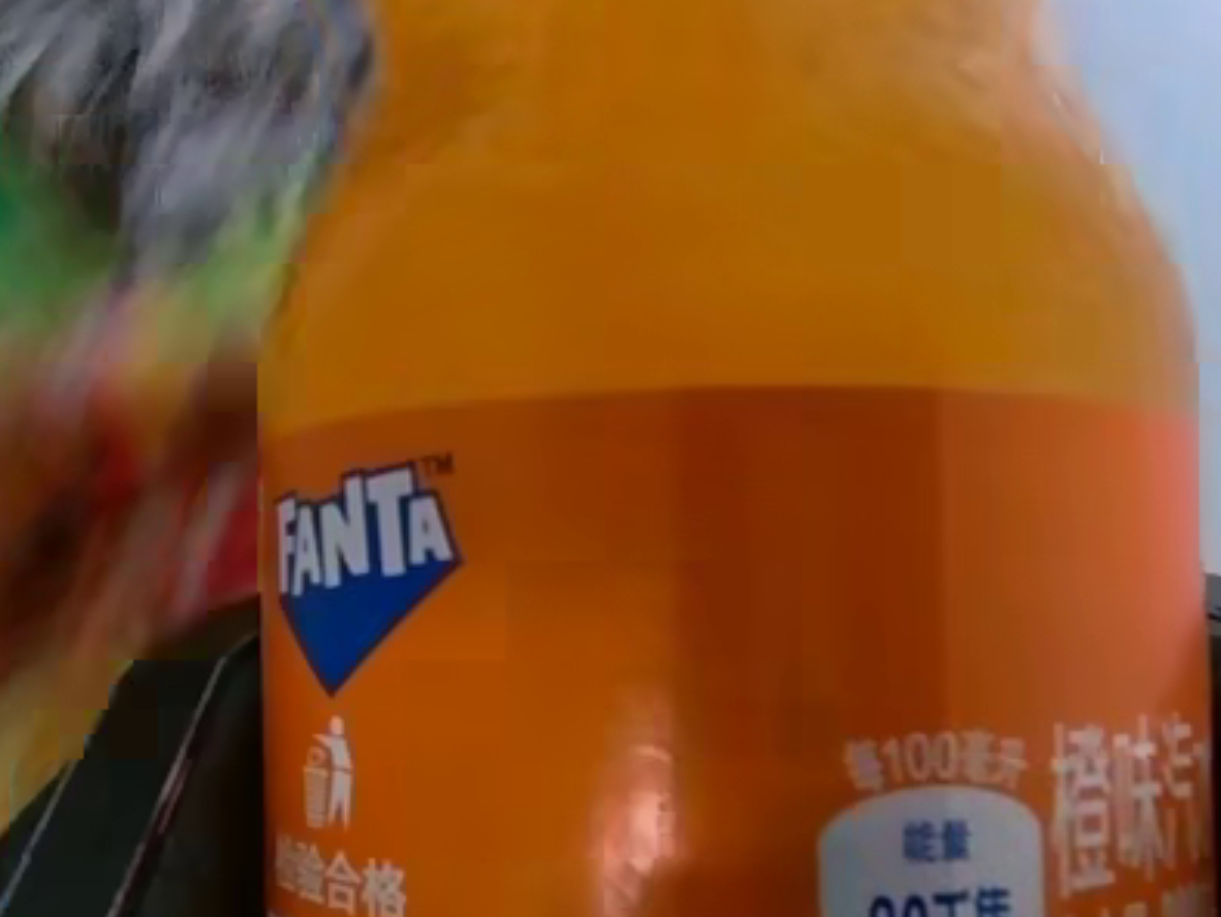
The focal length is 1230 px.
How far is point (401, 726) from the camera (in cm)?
6.3
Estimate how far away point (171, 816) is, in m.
0.065
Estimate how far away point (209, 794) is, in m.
0.069
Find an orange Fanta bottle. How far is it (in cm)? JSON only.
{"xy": [729, 543], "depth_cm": 5.9}
